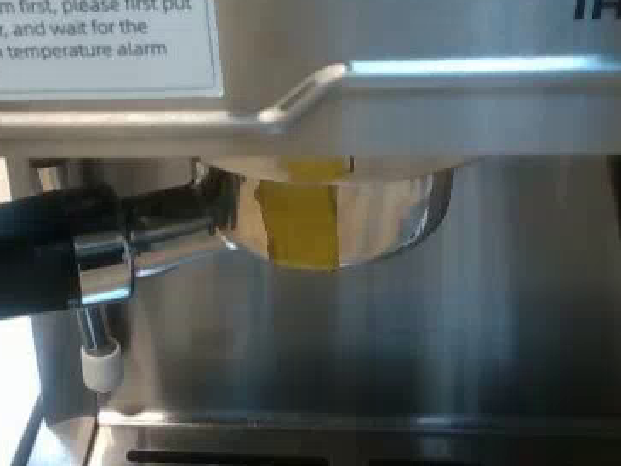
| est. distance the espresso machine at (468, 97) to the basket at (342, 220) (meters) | 0.06 |
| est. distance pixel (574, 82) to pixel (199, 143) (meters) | 0.06 |
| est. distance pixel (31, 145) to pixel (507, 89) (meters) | 0.07 |
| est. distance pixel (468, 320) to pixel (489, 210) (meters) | 0.04 |
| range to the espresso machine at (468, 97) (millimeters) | 156 |
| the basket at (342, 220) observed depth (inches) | 8 |
